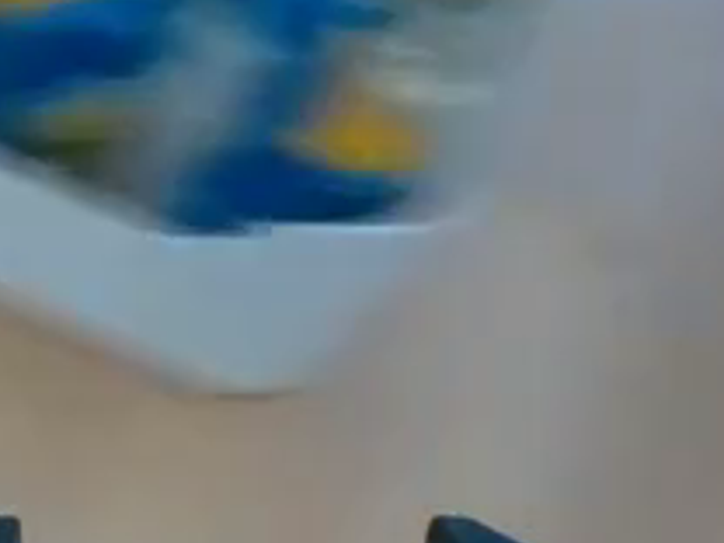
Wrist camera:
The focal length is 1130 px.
> Depth of the spot at pixel (106, 506) minus depth of the spot at pixel (241, 127)? Roughly is fine. Reply in plain English.
5 centimetres, approximately.
> i need the depth for the spot at pixel (537, 464)
Roughly is fine. Reply in plain English.
I'd say 29 centimetres.
> Depth-wise, which is further back, the spot at pixel (405, 457) or the spot at pixel (311, 203)? Reply in plain English.
The spot at pixel (405, 457) is further away.
> Distance from camera: which is greater, the spot at pixel (113, 457) or the spot at pixel (603, 360)? Reply in plain English.
The spot at pixel (603, 360), I'd say.
> How far is the spot at pixel (241, 127) located from the spot at pixel (106, 506)? Roughly is fine. Reply in plain English.
Looks like 10 centimetres.
